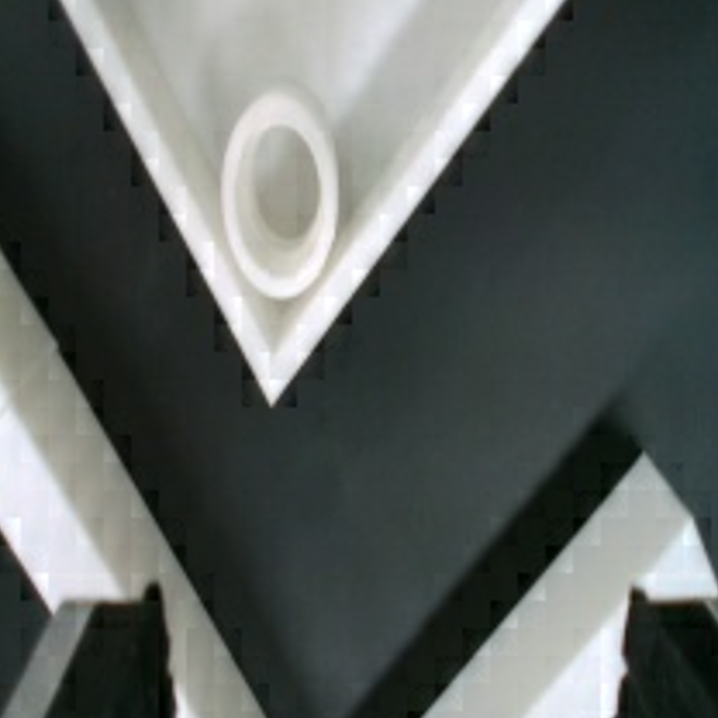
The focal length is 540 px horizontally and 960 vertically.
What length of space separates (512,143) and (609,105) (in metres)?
0.033

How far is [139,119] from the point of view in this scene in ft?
0.504

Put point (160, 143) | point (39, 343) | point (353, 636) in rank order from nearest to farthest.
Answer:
1. point (160, 143)
2. point (39, 343)
3. point (353, 636)

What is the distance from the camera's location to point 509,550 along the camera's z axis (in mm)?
211

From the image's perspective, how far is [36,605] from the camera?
208 mm

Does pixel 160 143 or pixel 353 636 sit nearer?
pixel 160 143

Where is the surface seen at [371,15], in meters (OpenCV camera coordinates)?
(0.004, -0.062, 0.175)

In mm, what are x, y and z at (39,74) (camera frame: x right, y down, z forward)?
(-102, -51, 175)

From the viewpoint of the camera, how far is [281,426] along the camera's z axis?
198 mm

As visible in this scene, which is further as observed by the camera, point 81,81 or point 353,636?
point 353,636

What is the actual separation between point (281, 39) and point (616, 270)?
0.124 meters

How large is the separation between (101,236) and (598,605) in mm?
183

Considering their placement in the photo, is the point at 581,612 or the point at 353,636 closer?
the point at 581,612

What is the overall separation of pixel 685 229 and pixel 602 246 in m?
0.030

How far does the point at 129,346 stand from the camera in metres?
0.191

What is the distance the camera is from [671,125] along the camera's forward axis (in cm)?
18.6

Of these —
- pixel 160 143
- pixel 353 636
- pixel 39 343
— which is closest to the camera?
pixel 160 143

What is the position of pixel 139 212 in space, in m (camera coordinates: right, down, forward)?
(-0.074, -0.028, 0.183)

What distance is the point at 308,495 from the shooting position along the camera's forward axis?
20.3 cm

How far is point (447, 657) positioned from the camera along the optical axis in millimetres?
218

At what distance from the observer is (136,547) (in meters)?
0.180

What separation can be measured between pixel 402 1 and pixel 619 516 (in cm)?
12.8

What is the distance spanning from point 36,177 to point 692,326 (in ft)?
0.754
